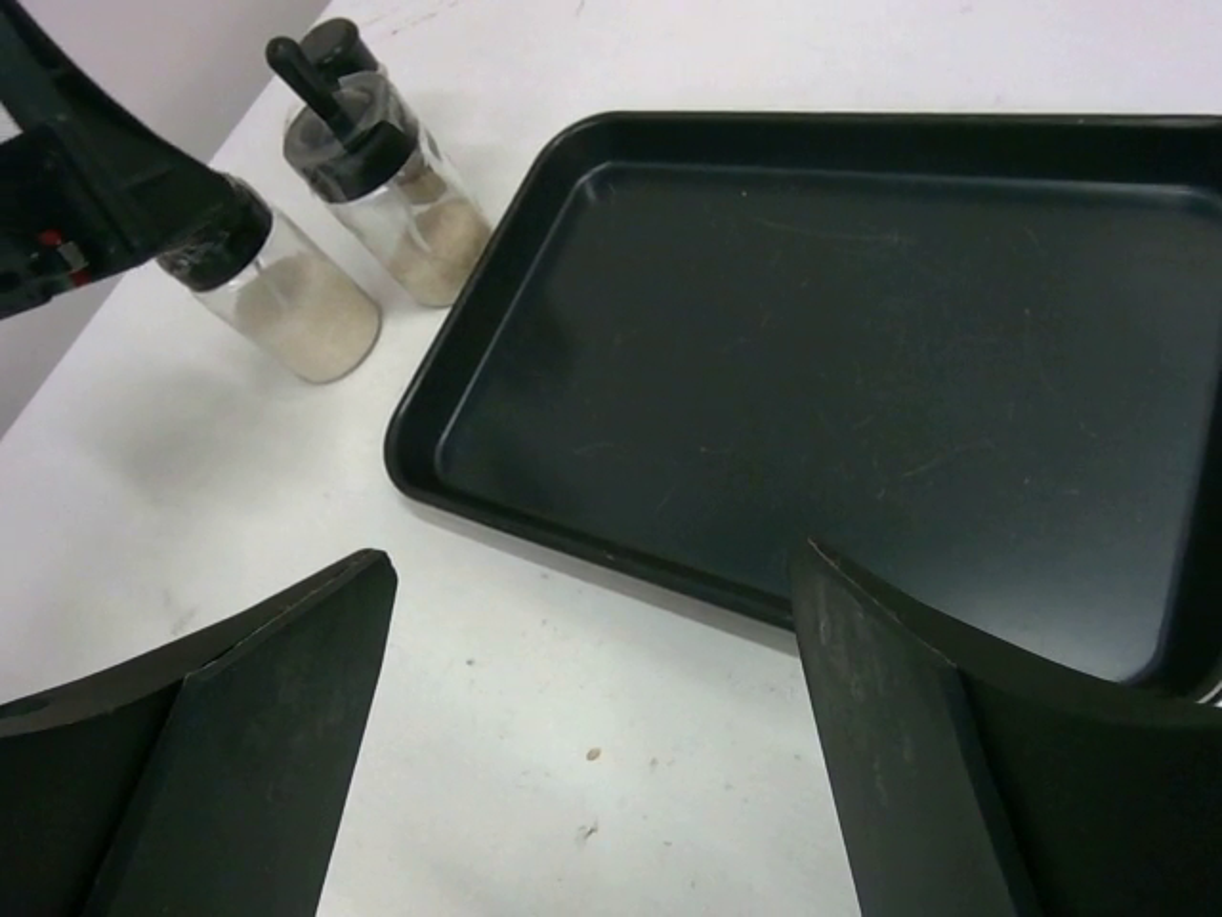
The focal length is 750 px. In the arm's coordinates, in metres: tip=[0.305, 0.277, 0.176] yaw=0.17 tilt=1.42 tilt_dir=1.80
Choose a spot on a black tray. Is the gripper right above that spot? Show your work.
Black tray: at (919, 342)
Spot straight below the gripper: (756, 717)
Offset right in the image ~ 0.086 m
Offset up in the image ~ 0.141 m
Image right, in the arm's axes = (cos(yaw), sin(yaw)) = (cos(0.17), sin(0.17)) = (0.986, 0.169)
Image up, in the arm's axes = (-sin(yaw), cos(yaw)) = (-0.169, 0.986)
Move = offset right * image right + offset up * image up = 0.086 * (0.986, 0.169) + 0.141 * (-0.169, 0.986) = (0.061, 0.154) m
Goal = tip + move = (0.305, 0.277) + (0.061, 0.154) = (0.366, 0.431) m
Length of the move = sqrt(0.061**2 + 0.154**2) = 0.166 m
Lined up (within 0.02 m)? 0.166 >= 0.02, so no
